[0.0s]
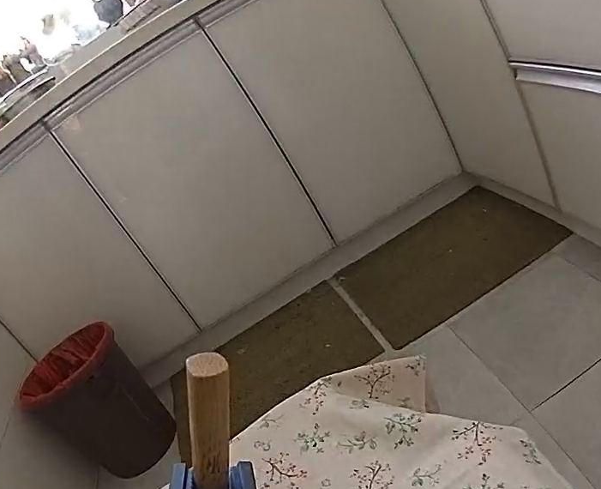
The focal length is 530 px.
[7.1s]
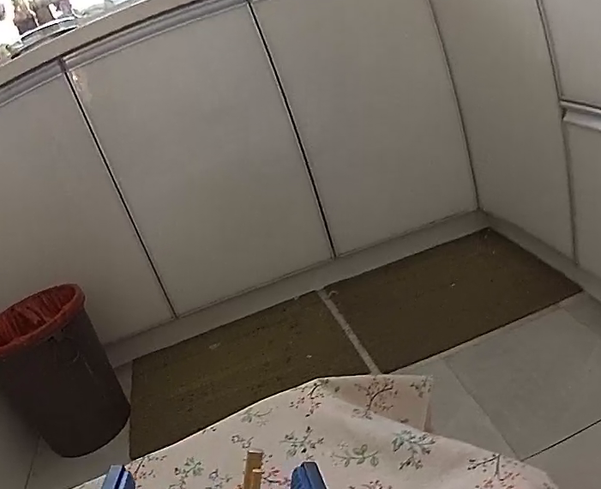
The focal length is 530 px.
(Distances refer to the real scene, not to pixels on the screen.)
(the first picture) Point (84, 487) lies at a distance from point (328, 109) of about 1.1 m.
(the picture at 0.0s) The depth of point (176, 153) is 1.2 m.
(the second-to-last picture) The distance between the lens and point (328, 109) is 1.2 m.
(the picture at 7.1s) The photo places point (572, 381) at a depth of 0.8 m.
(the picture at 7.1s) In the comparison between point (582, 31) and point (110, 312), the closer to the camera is point (582, 31).
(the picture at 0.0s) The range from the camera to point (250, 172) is 1.2 m.
